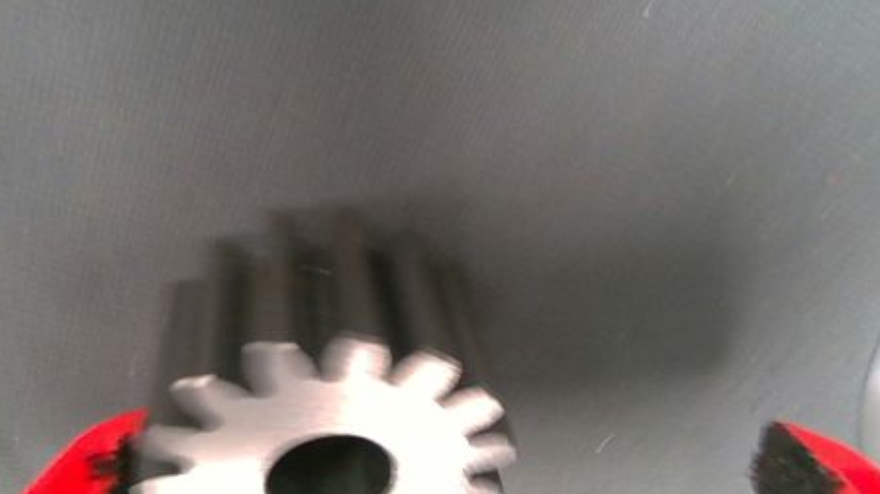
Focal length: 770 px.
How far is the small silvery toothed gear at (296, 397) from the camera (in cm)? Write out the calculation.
Real size ≈ 3.5 cm
Endpoints: (172, 370), (511, 444)
Apparent size = √((511 − 172)² + (444 − 370)²) = 347 px
Depth = focal length × real size / apparent size = 770 × 3.5 / 347 = 7.8 cm
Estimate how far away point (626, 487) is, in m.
0.13
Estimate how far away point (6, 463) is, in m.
0.11
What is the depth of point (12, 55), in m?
0.08
